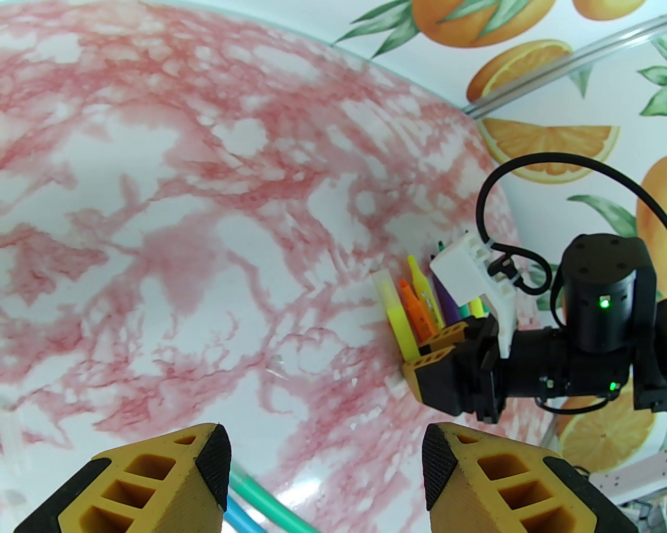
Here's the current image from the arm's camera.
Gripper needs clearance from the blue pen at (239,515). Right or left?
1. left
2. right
2
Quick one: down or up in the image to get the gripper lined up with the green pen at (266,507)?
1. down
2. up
1
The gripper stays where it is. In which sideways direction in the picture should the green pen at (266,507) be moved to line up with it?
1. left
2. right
2
